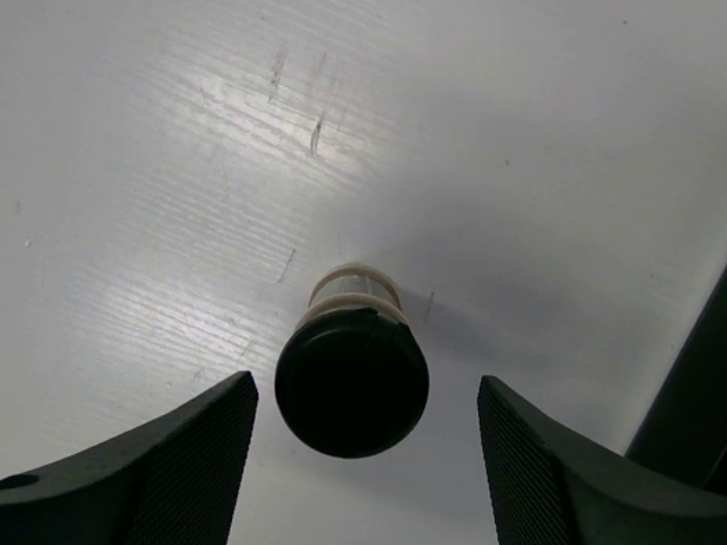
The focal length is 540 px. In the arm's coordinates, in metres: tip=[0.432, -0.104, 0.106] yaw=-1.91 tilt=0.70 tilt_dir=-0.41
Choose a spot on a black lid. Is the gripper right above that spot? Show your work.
Black lid: at (353, 379)
Spot straight below the gripper: (363, 383)
Error right in the image: about -0.002 m
Error up in the image: about 0.003 m
Image right, in the arm's axes = (cos(yaw), sin(yaw)) = (cos(-1.91), sin(-1.91)) = (-0.333, -0.943)
Image up, in the arm's axes = (-sin(yaw), cos(yaw)) = (0.943, -0.333)
Move = error right * image right + error up * image up = -0.002 * (-0.333, -0.943) + 0.003 * (0.943, -0.333) = (0.003, 0.001) m
Goal = tip + move = (0.432, -0.104) + (0.003, 0.001) = (0.435, -0.103) m
Distance to move = sqrt(0.003^2 + 0.001^2) = 0.003 m
Lined up (within 0.02 m)? 0.003 < 0.02, so yes
